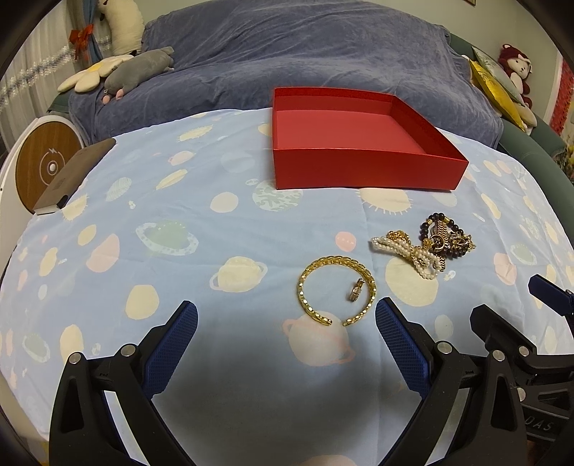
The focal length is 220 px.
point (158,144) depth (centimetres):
31.3
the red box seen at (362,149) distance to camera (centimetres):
19.3
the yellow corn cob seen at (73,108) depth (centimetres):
not in this picture
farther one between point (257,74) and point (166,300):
point (257,74)
